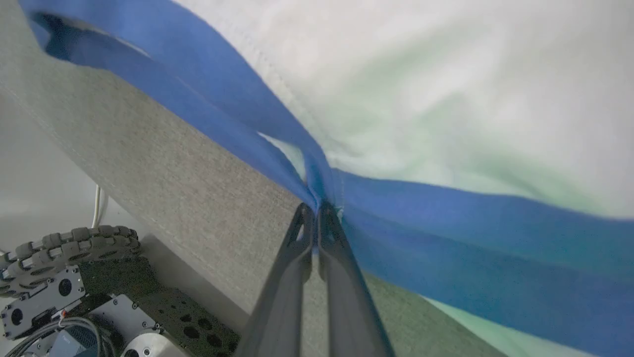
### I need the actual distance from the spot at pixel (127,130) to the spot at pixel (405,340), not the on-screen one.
17.7 cm

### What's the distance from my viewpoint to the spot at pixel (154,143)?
13.1 cm

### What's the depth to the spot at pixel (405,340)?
10.2 cm

